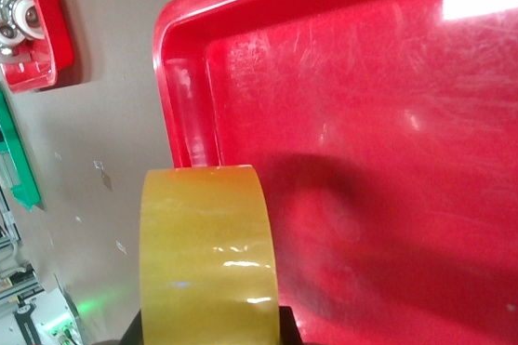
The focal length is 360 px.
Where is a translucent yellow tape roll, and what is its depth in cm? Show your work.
Pixel: (210, 323)
Endpoints: (141, 289), (275, 280)
Apparent size = √((275 − 141)² + (289 − 280)²) = 134 px
True size ≈ 4.5 cm
Depth = focal length × true size / apparent size = 360 × 4.5 / 134 = 12.1 cm
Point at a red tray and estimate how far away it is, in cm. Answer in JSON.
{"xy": [376, 95], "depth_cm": 16.6}
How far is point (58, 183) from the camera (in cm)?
72.9
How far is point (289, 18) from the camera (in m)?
0.184
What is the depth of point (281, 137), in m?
0.220
